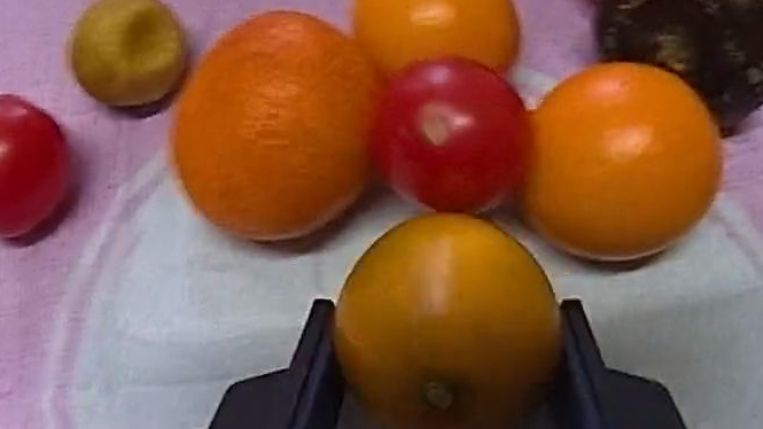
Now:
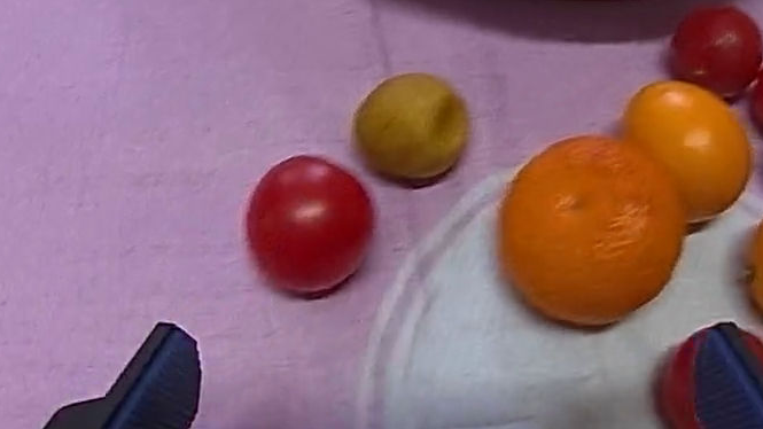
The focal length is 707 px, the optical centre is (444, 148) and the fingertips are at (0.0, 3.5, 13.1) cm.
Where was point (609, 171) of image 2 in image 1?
[266, 56]
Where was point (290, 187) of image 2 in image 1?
out of view
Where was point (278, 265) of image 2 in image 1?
out of view
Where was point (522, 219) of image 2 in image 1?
[187, 131]
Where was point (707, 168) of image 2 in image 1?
[439, 44]
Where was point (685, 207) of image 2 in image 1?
[386, 90]
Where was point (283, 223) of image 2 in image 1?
out of view
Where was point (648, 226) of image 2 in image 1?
[306, 113]
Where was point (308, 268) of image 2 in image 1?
[2, 213]
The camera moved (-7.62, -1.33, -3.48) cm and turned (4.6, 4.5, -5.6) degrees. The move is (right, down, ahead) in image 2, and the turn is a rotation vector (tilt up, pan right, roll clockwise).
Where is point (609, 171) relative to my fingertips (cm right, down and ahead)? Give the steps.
Same point in image 1: (266, 56)
Lens distortion: small
Without the rotation = (266, 56) rotated by (-4.6, -4.5, 5.6) degrees = (215, 92)
Shift in x = 215 − 609 = -394 px
Pixels from centre = 215 − 444 = -229 px
Depth = (focal length × move right − pixels from centre × move ahead) ÷ shift = (707 × (-7.62) − (-229) × (-3.48)) ÷ (-394) = (-5387.34 − 796.92) ÷ (-394) = -6184.26 ÷ (-394) = 15.7 cm
Right of the camera = (x − centre x) × depth ÷ focal length = (609 − 444) × 15.7 ÷ 707 = 3.7 cm
Down from the camera = (y − centre y) × depth ÷ focal length = (171 − 148) × 15.7 ÷ 707 = 0.5 cm
From the fingertips = (right, down, depth) − fingertips = (3.7, 0.5, 15.7) − (0.0, 3.5, 13.1) = (3.7, -3.0, 2.6) cm
Is that point where the fingertips would close? no
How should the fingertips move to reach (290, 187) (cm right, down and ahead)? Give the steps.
Same point in image 1: out of view, so can't triangulate
Estimated depth ≈ 15.3 cm
Right of the camera = (x − centre x) × depth ÷ focal length = (290 − 444) × 15.3 ÷ 707 = -3.3 cm
Down from the camera = (y − centre y) × depth ÷ focal length = (187 − 148) × 15.3 ÷ 707 = 0.8 cm
From the fingertips = (right, down, depth) − fingertips = (-3.3, 0.8, 15.3) − (0.0, 3.5, 13.1) = (-3.3, -2.7, 2.2) cm
Is that point where the fingertips would close? no
